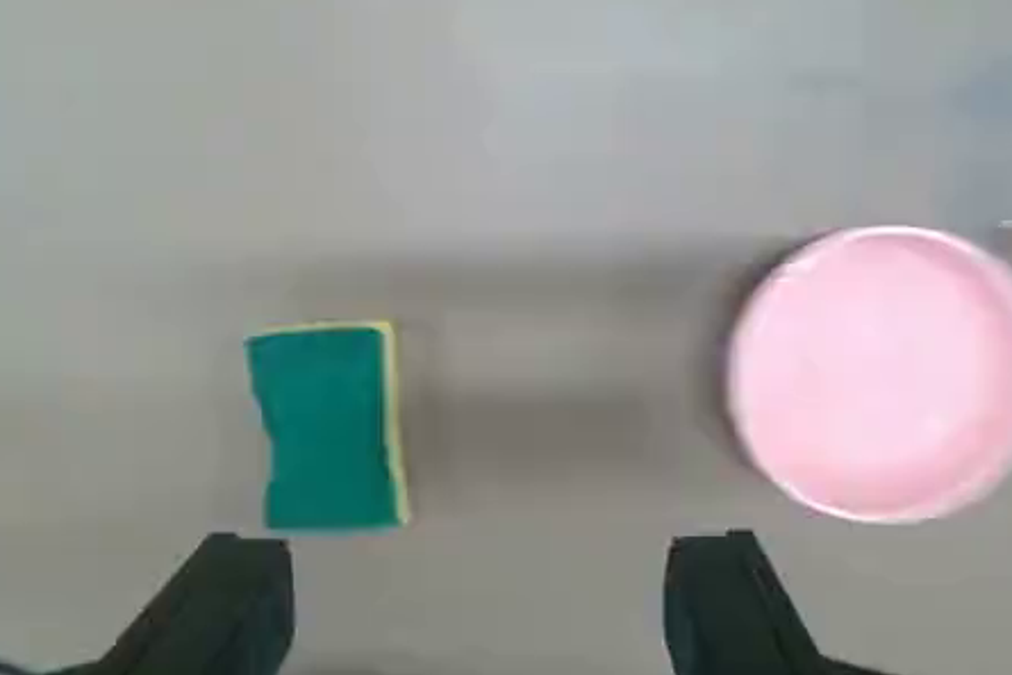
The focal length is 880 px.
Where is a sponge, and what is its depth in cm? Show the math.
Pixel: (326, 426)
Opposite edges: (319, 323), (334, 530)
Size in the image = √((334 − 319)² + (530 − 323)²) = 208 px
Actual size ≈ 10.5 cm
Depth = focal length × actual size ÷ size in the image = 880 × 10.5 ÷ 208 = 44.4 cm
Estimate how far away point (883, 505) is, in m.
0.406
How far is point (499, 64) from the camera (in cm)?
43.0
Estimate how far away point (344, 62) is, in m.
0.433
